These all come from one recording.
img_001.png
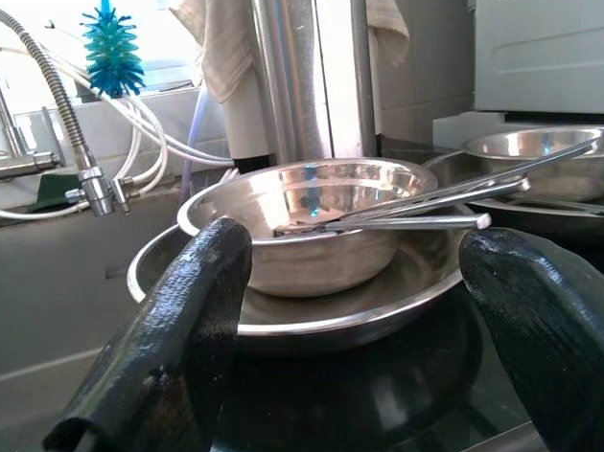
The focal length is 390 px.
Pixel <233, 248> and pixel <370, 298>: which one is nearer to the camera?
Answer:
pixel <233, 248>
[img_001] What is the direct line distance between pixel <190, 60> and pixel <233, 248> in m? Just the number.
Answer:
0.602
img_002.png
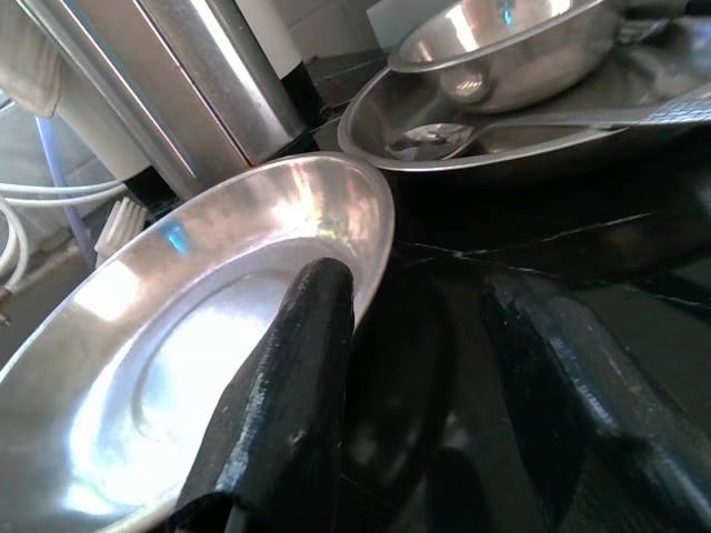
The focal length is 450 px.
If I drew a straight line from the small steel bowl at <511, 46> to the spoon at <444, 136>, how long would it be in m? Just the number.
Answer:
0.048
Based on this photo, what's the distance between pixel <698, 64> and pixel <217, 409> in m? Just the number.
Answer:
0.211
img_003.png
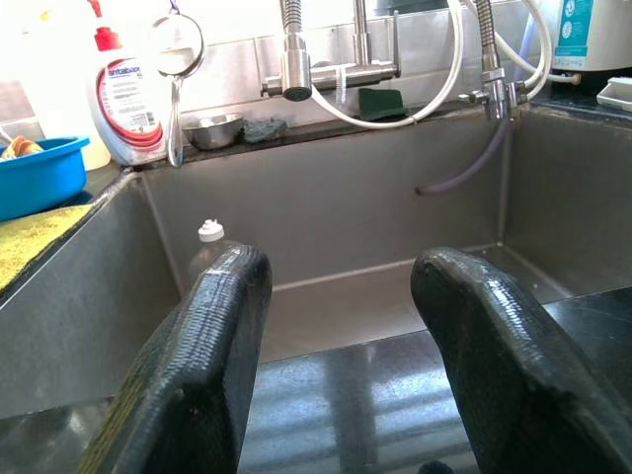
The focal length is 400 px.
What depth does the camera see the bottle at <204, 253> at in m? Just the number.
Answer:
0.463
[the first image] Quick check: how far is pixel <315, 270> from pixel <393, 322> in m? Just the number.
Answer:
0.049
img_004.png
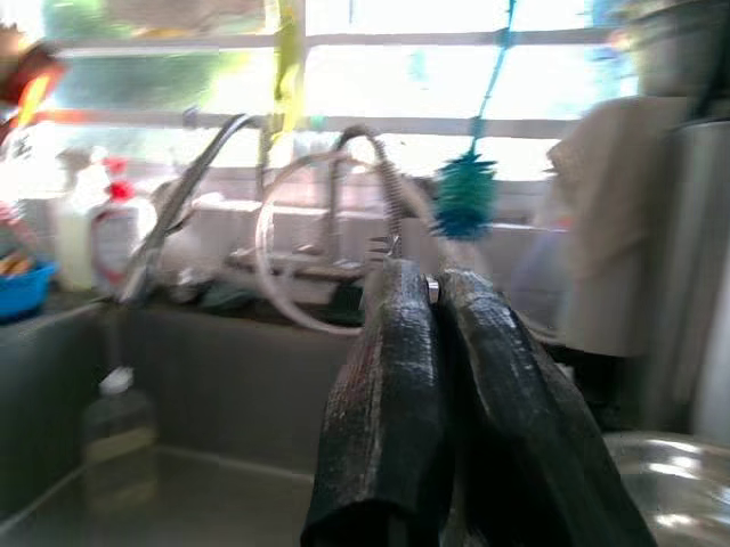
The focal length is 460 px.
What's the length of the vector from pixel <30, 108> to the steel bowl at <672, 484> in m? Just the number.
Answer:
0.848
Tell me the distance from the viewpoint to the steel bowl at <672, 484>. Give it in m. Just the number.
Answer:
0.207
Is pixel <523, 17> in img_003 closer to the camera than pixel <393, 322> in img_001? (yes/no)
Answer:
No.
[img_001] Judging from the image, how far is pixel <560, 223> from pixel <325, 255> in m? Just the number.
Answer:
0.136
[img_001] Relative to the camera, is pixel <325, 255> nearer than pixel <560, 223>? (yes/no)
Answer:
Yes.
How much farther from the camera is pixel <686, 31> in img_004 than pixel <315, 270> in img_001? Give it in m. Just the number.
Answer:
0.221
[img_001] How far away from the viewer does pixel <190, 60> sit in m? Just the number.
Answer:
0.601
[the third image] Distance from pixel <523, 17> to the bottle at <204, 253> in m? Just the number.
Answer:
0.523
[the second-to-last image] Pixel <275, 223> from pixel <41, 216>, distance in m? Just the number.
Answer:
0.281
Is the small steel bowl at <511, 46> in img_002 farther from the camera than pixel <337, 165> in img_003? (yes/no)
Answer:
No.
